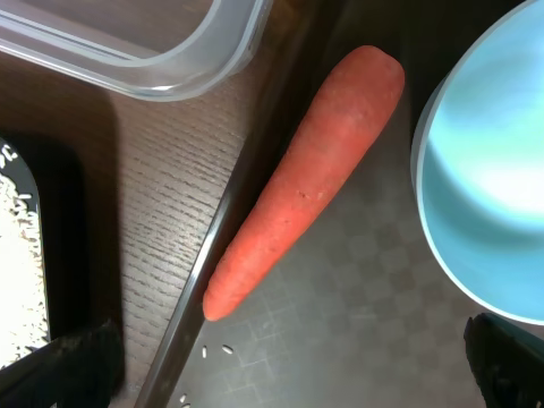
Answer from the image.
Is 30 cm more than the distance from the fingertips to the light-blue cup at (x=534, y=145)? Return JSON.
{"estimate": true}
